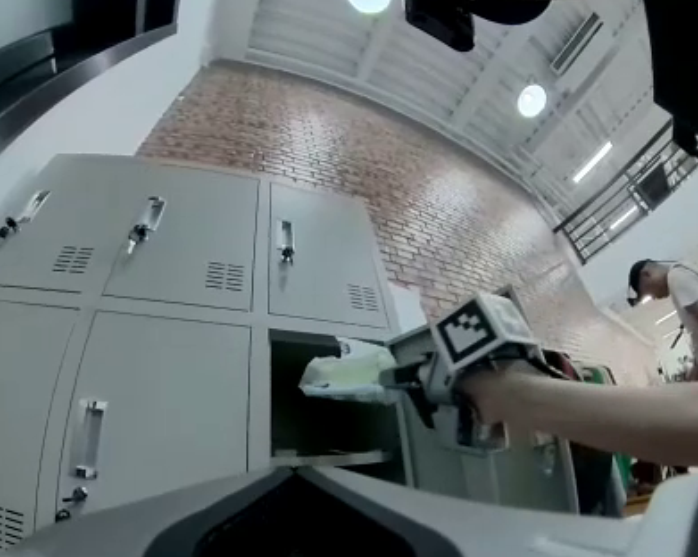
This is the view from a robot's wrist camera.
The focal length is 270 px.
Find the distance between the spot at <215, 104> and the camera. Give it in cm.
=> 185.0 centimetres
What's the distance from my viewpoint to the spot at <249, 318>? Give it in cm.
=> 43.2 centimetres
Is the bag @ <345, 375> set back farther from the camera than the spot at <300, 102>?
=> No
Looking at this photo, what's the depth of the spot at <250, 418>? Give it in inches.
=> 13.1 inches
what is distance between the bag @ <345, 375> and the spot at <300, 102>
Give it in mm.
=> 2833 millimetres
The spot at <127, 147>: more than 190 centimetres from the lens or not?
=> No
